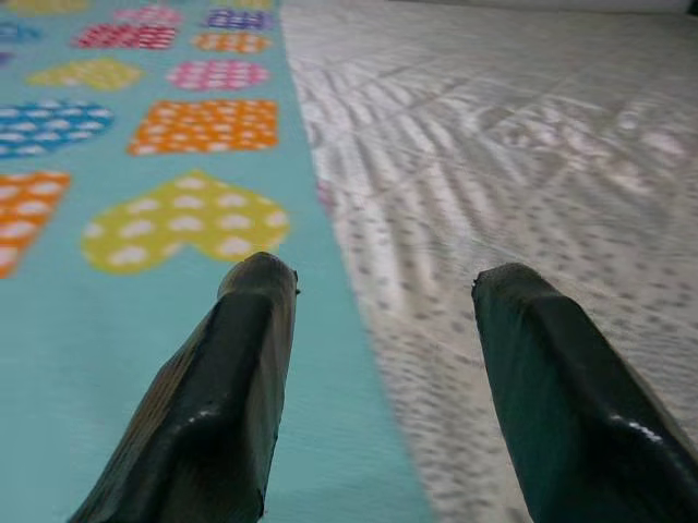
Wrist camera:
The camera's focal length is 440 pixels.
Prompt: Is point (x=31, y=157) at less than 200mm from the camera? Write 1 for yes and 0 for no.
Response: 0

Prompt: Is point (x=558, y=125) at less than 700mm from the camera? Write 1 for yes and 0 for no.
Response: 1

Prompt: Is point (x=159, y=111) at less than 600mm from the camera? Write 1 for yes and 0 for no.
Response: 1

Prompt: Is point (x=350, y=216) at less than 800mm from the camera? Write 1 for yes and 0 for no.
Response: 1

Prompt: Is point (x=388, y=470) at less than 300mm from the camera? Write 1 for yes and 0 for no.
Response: 1

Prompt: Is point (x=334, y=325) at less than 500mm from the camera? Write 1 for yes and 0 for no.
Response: 1

